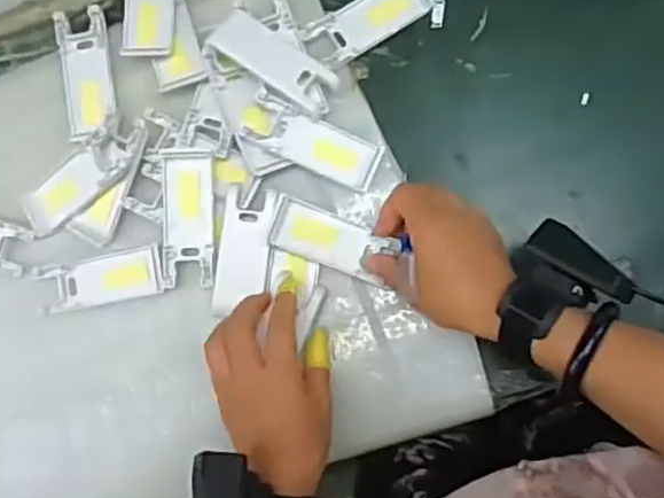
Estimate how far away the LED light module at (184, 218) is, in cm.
55.2
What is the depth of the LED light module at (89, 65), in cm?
57.2
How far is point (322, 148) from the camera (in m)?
0.546
